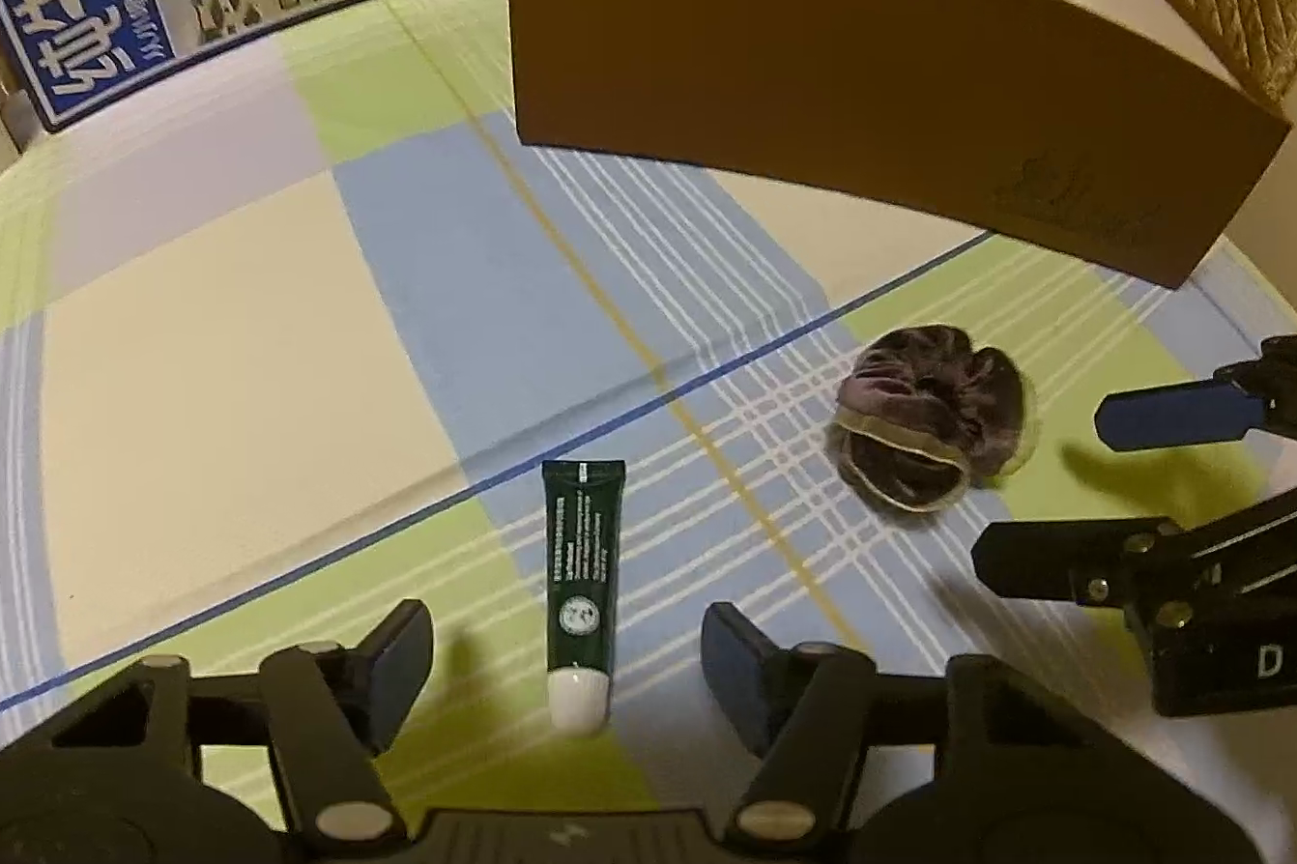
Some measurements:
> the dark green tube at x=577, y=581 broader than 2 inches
nope
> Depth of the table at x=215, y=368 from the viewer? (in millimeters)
242 millimeters
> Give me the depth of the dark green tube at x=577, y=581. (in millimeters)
193 millimeters
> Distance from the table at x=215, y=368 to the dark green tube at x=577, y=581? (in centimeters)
15.5 centimeters
